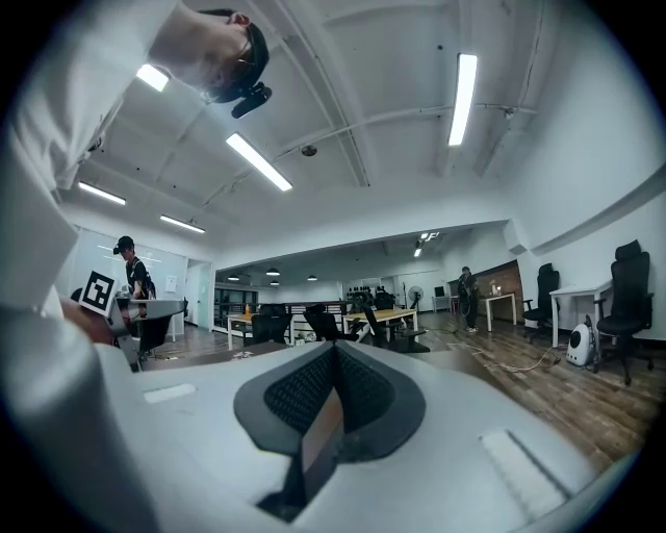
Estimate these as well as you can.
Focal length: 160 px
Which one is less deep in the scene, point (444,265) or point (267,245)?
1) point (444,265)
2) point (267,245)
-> 2
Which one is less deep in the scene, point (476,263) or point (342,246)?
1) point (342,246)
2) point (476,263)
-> 1
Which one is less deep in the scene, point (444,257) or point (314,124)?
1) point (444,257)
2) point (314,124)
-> 2
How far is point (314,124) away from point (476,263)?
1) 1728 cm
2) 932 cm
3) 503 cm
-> 3
